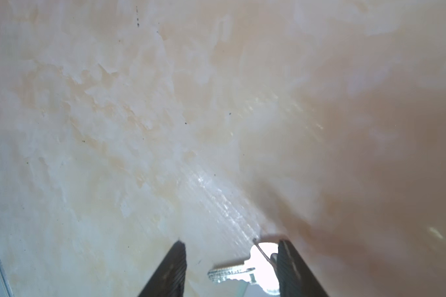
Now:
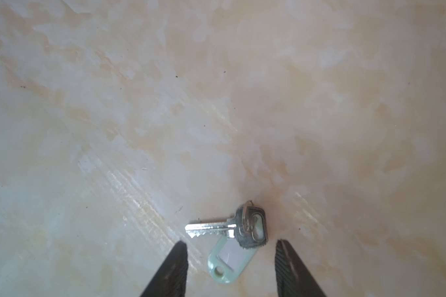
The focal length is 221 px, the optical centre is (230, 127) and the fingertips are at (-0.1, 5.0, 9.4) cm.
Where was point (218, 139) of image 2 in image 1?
[230, 189]
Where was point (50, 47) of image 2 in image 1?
[96, 106]
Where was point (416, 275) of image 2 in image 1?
out of view
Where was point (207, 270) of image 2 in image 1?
out of view
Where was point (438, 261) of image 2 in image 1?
out of view
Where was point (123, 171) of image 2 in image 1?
[150, 217]
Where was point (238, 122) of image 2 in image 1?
[248, 171]
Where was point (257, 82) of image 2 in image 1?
[266, 122]
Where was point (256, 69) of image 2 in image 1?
[264, 107]
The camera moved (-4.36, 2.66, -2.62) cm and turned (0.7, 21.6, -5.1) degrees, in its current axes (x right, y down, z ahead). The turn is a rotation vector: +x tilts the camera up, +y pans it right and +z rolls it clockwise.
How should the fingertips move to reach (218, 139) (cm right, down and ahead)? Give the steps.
Match in image 1: (230, 189)
Lens distortion: small
Corrected for the turn = (230, 189) rotated by (-0.7, -21.6, 5.1) degrees = (136, 193)
Shift in x = 136 − 218 = -82 px
Pixels from centre = 136 − 230 = -94 px
Depth = (focal length × move right − pixels from centre × move ahead) ÷ shift = (221 × (-4.36) − (-94) × (-2.62)) ÷ (-82) = (-963.56 − 246.28) ÷ (-82) = -1209.84 ÷ (-82) = 14.8 cm
Right of the camera = (x − centre x) × depth ÷ focal length = (218 − 230) × 14.8 ÷ 221 = -0.8 cm
Down from the camera = (y − centre y) × depth ÷ focal length = (139 − 127) × 14.8 ÷ 221 = 0.8 cm
Offset = (right, down, depth) − fingertips = (-0.8, 0.8, 14.8) − (-0.1, 5.0, 9.4) = (-0.7, -4.2, 5.4) cm
Would the fingertips close on that exact spot? no
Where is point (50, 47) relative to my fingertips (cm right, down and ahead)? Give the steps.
Match in image 1: (96, 106)
Lens distortion: small
Corrected for the turn = (96, 106) rotated by (-0.7, -21.6, 5.1) degrees = (-57, 79)
Shift in x = -57 − 50 = -107 px
Pixels from centre = -57 − 230 = -287 px
Depth = (focal length × move right − pixels from centre × move ahead) ÷ shift = (221 × (-4.36) − (-287) × (-2.62)) ÷ (-107) = (-963.56 − 751.94) ÷ (-107) = -1715.5 ÷ (-107) = 16.0 cm
Right of the camera ≈ -13.1 cm
Down from the camera ≈ -5.5 cm
Offset = (right, down, depth) − fingertips = (-13.1, -5.5, 16.0) − (-0.1, 5.0, 9.4) = (-13.0, -10.5, 6.6) cm
Would the fingertips close on that exact spot? no
